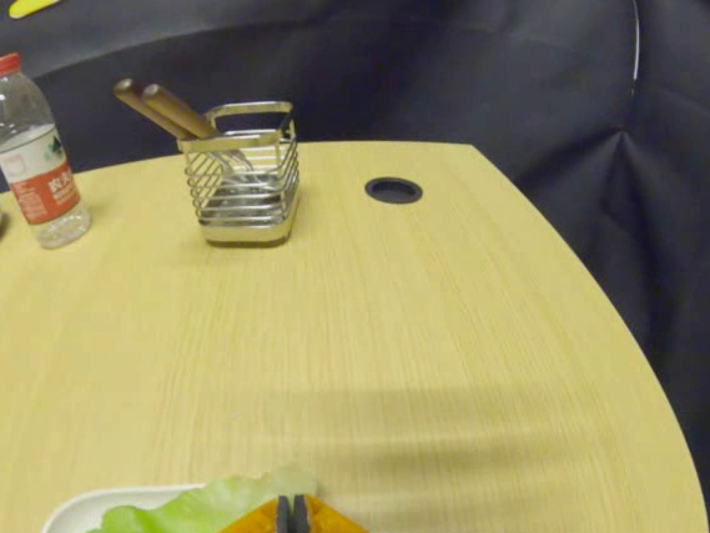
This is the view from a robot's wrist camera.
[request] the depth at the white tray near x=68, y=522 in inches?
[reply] 4.3
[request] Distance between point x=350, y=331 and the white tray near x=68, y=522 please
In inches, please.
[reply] 8.0
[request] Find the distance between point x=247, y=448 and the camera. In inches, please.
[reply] 6.7
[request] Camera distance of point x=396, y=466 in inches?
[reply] 6.6
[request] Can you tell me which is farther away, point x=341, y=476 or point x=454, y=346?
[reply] point x=454, y=346
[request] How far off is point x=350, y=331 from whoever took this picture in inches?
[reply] 9.6
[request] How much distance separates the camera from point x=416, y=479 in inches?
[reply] 6.3
